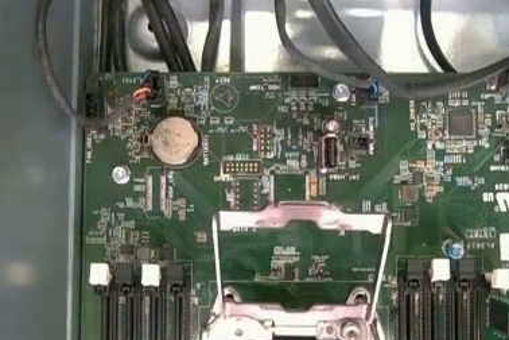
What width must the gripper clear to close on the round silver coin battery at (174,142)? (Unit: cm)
It measures about 2.2 cm.

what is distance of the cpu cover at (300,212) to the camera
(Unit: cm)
It's roughly 22.5 cm from the lens.

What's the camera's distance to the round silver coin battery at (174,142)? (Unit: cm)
It's about 22.4 cm away.

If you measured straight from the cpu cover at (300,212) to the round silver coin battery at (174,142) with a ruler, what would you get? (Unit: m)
Just about 0.061 m.

